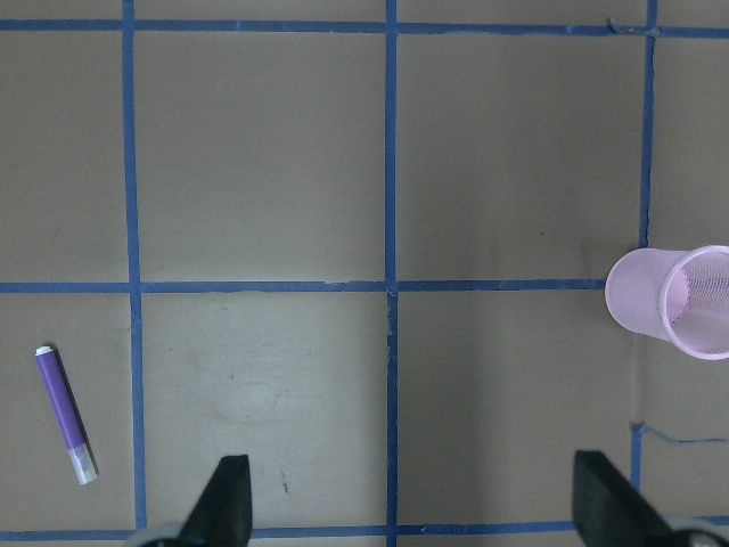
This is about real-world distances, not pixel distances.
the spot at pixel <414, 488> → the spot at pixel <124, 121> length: 44.2 cm.
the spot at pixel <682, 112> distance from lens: 50.2 cm.
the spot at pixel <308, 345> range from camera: 50.4 cm.
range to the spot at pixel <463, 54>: 49.3 cm.
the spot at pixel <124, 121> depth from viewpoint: 48.7 cm.
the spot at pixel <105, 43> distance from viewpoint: 48.2 cm.
